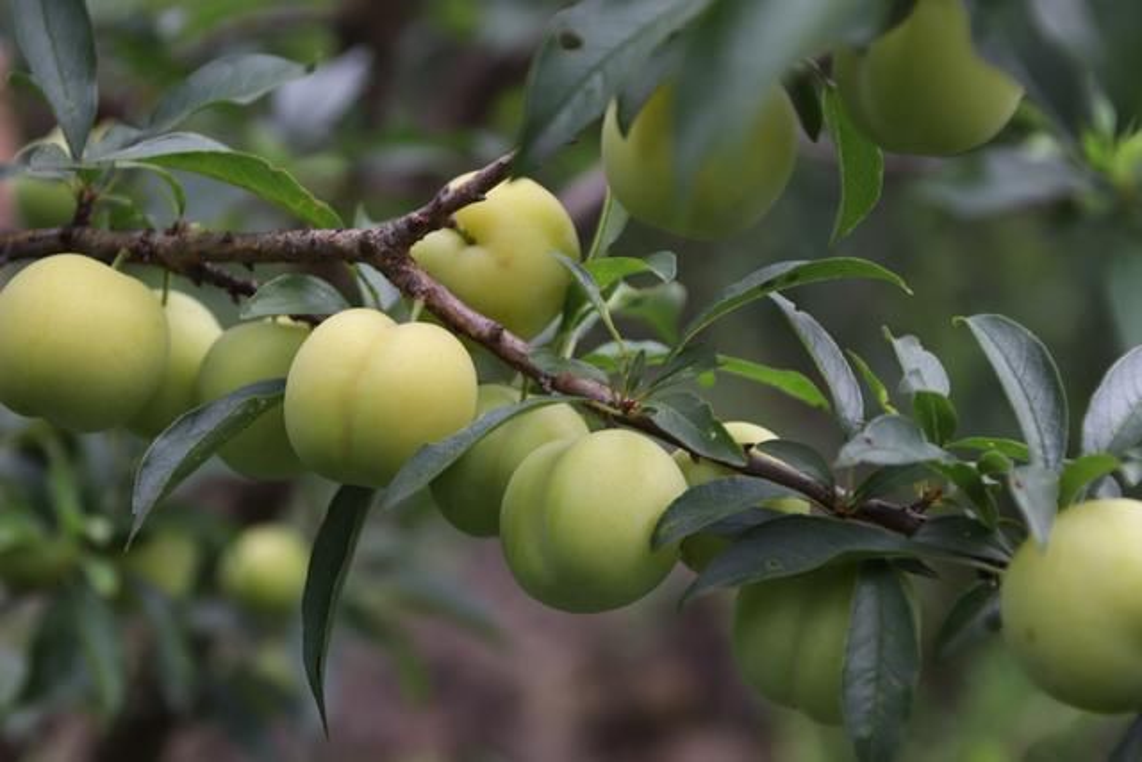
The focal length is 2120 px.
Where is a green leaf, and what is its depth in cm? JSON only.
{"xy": [329, 582], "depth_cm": 51.7}
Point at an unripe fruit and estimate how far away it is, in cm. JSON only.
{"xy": [718, 172], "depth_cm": 45.7}
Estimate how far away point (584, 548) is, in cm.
47.8
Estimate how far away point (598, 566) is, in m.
0.48
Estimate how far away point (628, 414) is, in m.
0.51
